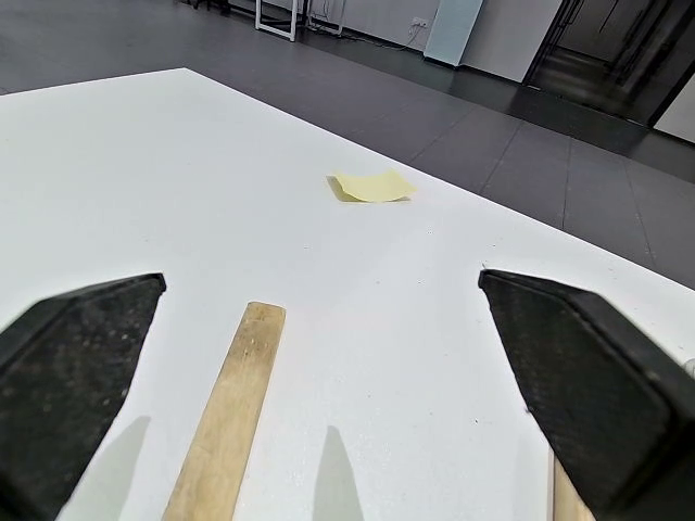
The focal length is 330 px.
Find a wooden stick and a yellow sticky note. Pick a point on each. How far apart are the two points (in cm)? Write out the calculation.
Wooden stick: at (206, 491), depth: about 13.2 cm
Yellow sticky note: at (384, 187), depth: about 37.2 cm
Gap across the image: about 21.1 cm
Depth gap = 37.2 - 13.2 = 24.0 cm
Straight-line distance = sqrt(gap across the image^2 + depth gap^2) = sqrt(21.1^2 + 24.0^2) = 32.0 cm
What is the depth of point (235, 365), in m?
0.173
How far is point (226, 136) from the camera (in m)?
0.392
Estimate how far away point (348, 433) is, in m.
0.165
